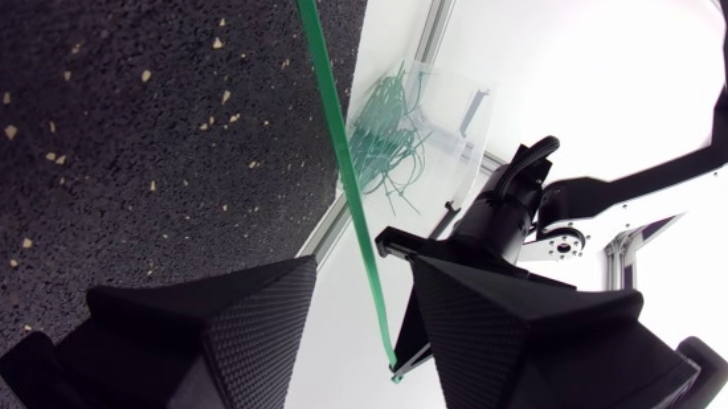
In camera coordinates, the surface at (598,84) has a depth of 17.8 inches.
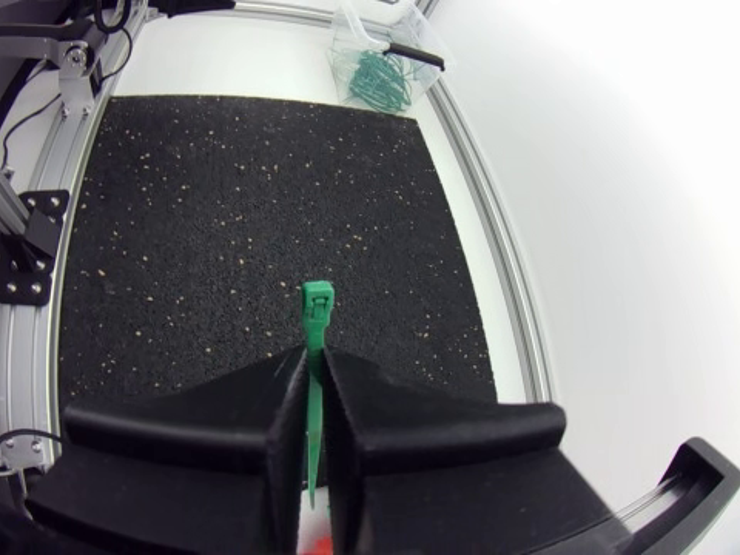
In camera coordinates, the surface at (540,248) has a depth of 22.4 inches.
